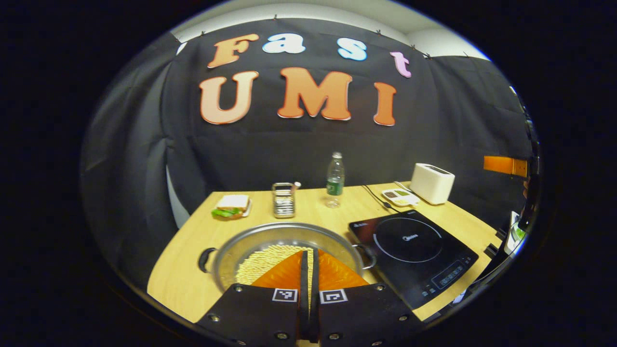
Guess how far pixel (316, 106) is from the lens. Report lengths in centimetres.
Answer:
Approximately 68.4cm.
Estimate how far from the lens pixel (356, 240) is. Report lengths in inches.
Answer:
Approximately 13.2in.
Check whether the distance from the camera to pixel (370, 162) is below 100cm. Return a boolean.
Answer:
True
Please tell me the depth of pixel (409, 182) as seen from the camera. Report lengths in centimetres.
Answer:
Approximately 79.7cm.
